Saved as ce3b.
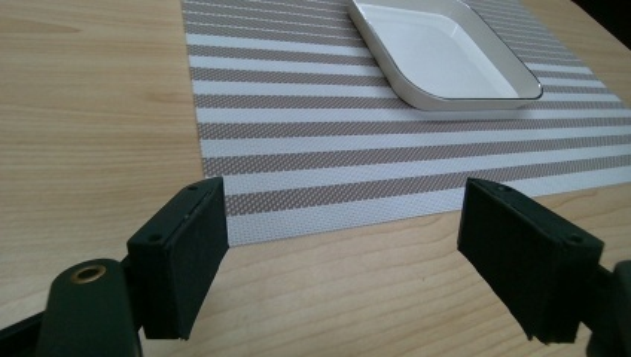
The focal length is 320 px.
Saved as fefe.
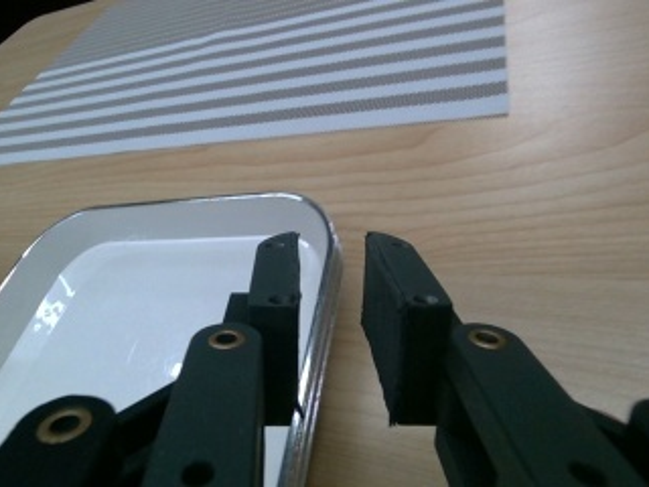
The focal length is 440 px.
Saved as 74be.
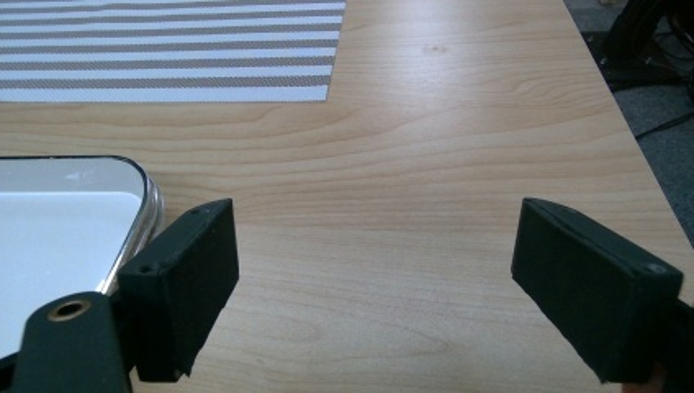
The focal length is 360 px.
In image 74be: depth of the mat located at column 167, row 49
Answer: around 0.271 metres
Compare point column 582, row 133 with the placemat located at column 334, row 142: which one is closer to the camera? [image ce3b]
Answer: the placemat located at column 334, row 142
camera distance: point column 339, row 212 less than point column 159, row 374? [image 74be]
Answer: no
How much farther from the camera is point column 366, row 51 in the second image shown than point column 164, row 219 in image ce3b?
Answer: 0.210 metres
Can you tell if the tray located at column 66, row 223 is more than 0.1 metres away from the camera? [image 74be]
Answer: yes
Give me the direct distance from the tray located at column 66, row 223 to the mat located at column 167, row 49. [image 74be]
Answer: around 0.162 metres
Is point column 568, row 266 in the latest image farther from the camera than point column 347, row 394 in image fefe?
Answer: no
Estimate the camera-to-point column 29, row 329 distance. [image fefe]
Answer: around 0.189 metres
